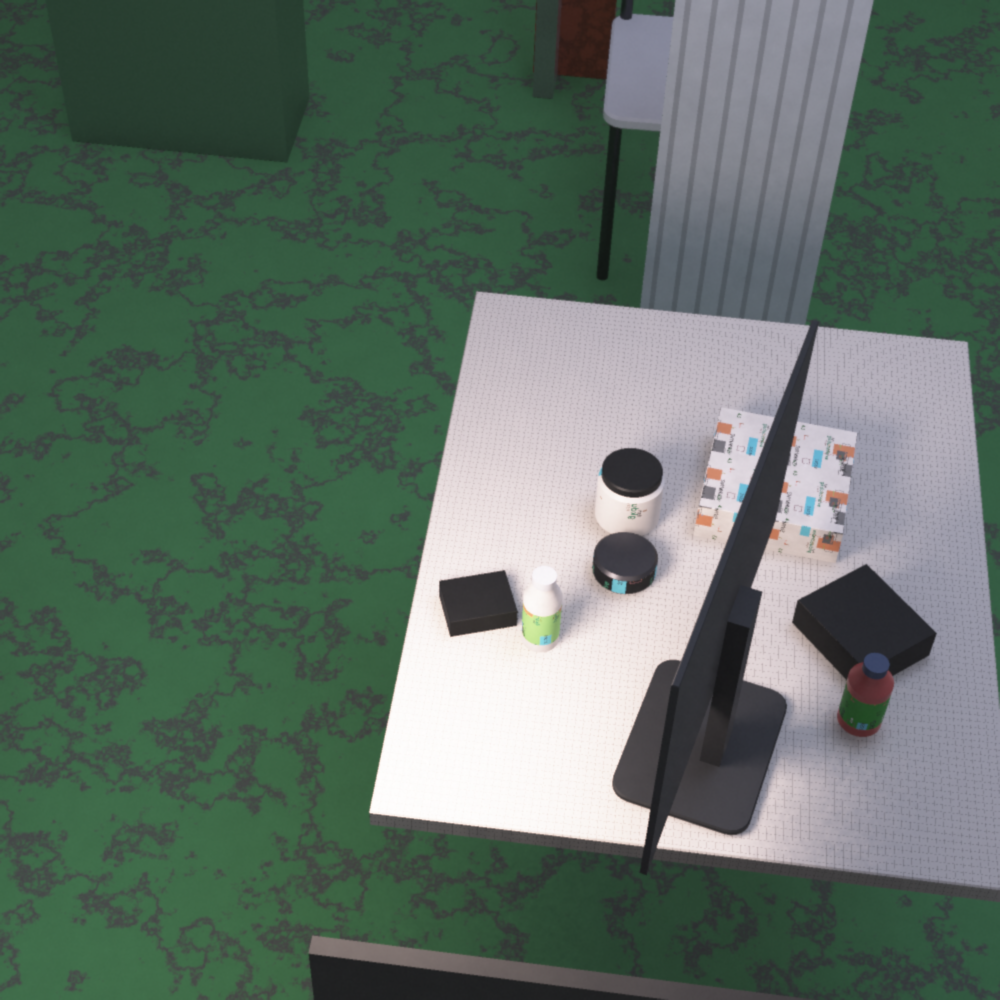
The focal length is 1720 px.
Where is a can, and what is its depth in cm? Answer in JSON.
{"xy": [625, 562], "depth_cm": 224.2}
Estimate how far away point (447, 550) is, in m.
2.294
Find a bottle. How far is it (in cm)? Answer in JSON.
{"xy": [866, 696], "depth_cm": 205.1}
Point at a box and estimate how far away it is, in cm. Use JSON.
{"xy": [804, 490], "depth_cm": 230.3}
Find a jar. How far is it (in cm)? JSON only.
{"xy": [629, 492], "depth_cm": 225.0}
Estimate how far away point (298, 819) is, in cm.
303.3
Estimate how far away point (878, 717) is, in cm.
208.4
